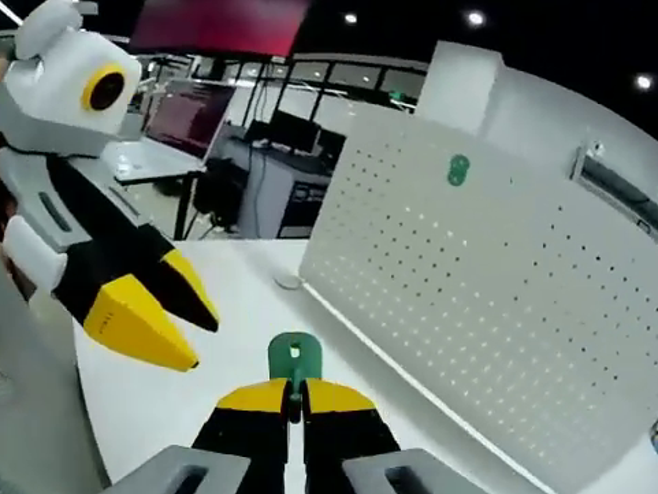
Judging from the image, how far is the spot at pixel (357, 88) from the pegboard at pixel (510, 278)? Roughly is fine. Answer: 4258 millimeters
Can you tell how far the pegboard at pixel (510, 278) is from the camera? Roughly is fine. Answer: 324 millimeters
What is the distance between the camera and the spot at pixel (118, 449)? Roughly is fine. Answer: 161 millimeters
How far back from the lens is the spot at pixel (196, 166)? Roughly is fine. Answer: 668 millimeters
